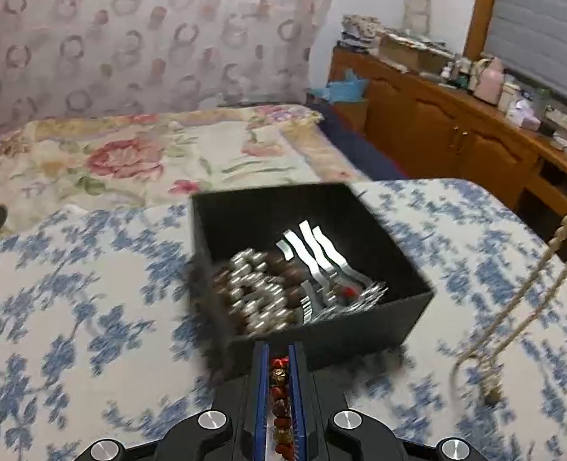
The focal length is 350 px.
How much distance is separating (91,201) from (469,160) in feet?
4.759

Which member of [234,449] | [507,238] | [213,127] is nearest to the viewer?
[234,449]

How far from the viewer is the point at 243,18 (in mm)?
1764

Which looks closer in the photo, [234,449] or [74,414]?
[234,449]

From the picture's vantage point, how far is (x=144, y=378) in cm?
18.5

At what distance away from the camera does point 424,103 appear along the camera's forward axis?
1.547 meters

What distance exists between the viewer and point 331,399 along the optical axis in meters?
0.085

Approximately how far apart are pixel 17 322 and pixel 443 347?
0.321 m

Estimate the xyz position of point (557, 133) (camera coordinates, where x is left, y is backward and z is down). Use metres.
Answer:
(-1.324, -1.257, -0.516)

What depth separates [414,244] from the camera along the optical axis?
329 millimetres

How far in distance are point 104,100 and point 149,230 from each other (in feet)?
6.083

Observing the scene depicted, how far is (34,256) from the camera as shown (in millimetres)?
248

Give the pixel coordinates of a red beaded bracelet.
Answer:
(281,404)

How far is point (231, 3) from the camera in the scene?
1.685 meters

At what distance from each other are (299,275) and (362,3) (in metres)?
2.412

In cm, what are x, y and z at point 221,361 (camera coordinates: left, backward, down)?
(3.8, -20.1, 8.0)

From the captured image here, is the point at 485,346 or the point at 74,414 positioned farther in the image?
the point at 485,346

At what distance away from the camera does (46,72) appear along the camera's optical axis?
56.89 inches
